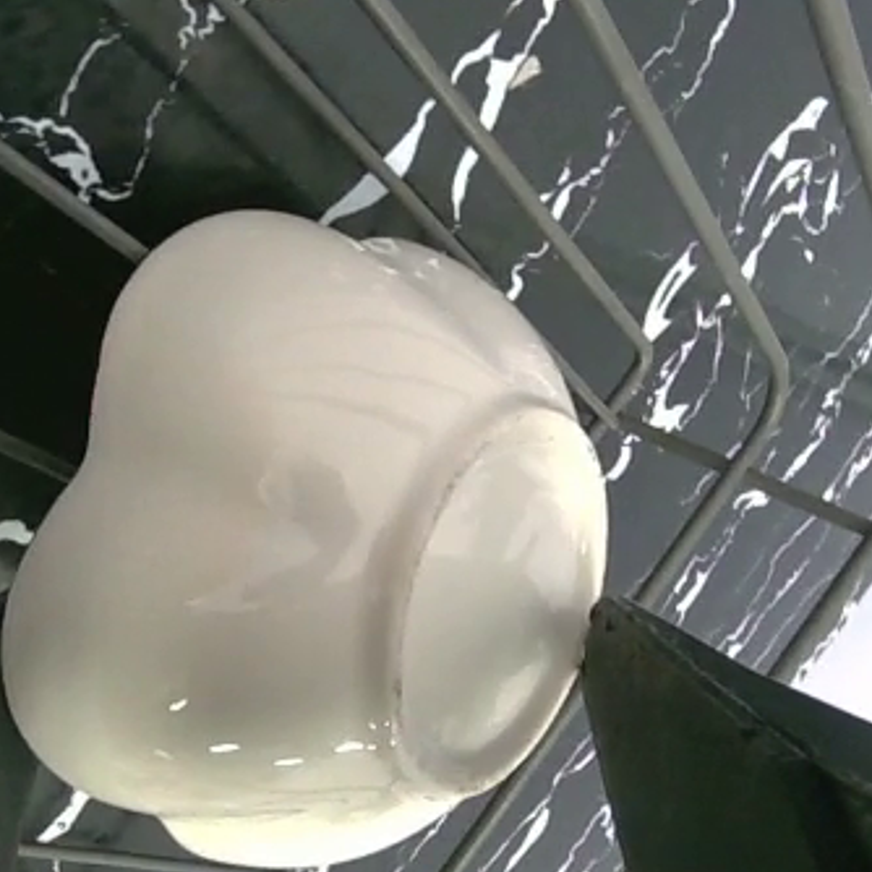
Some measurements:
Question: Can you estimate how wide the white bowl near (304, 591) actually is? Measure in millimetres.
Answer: 73 mm

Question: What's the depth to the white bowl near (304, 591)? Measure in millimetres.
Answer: 112 mm

